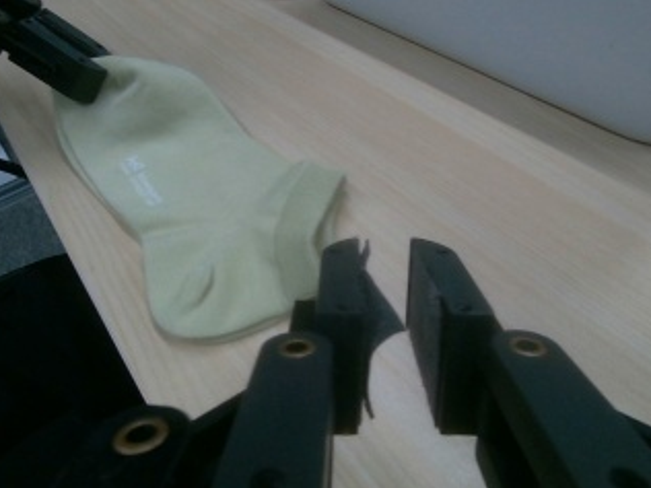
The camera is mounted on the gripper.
Where along the depth axis is the point at (359, 194), counting from the camera, in metres?
Answer: 0.214m.
Quick one: the point at (586, 338) nearer the lens than the point at (194, 211)?
Answer: Yes.
Nearer to camera: the point at (466, 54), or the point at (120, 349)?
Answer: The point at (120, 349).
What's the distance from my viewpoint to the point at (610, 206), in metres?
Answer: 0.196m.
Tell me the distance between the camera and the point at (64, 213). Use metres.
Answer: 0.223m.
How far apart are the point at (194, 211) and the point at (64, 213) in real space, point to point, in metres?
Answer: 0.065m.
